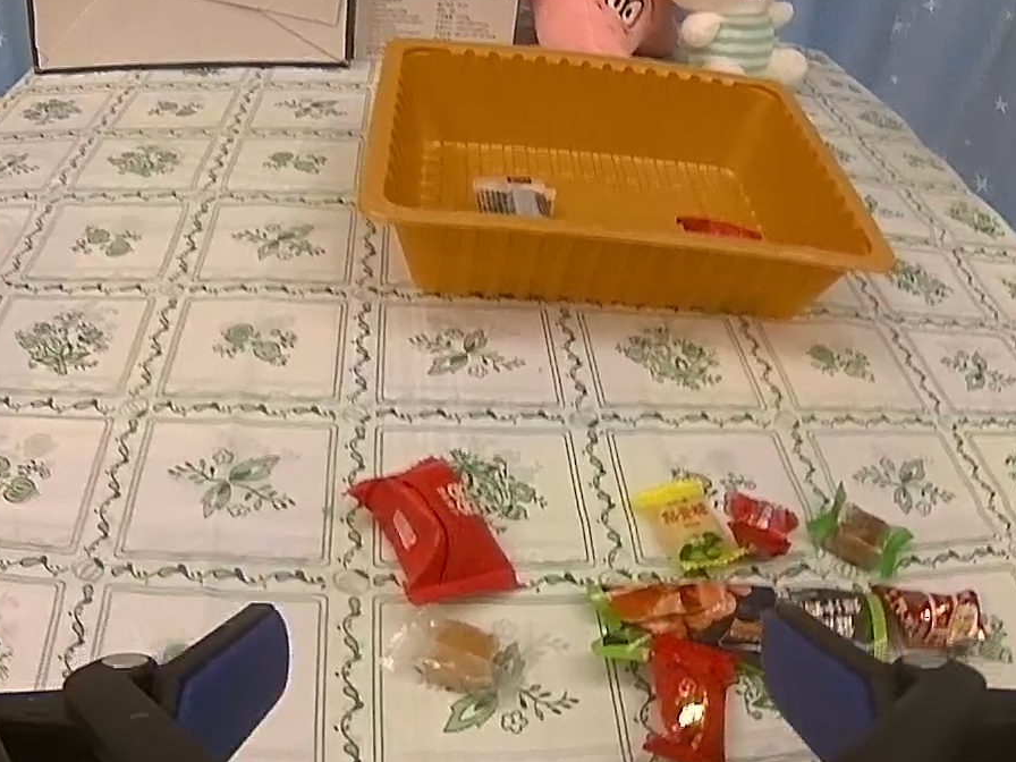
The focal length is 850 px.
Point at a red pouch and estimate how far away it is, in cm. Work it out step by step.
Pixel: (449, 556)
Endpoints: (397, 473), (468, 596)
Span in pixels = sqrt((468 - 397)**2 + (596 - 473)**2) = 142 px
Actual span ~ 5.1 cm
Depth = focal length * actual span / span in pixels = 850 * 5.1 / 142 = 30.5 cm
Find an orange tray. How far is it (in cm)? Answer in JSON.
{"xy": [638, 146], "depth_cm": 54.2}
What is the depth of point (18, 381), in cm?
33.9
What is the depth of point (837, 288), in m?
0.482
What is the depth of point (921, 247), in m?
0.536
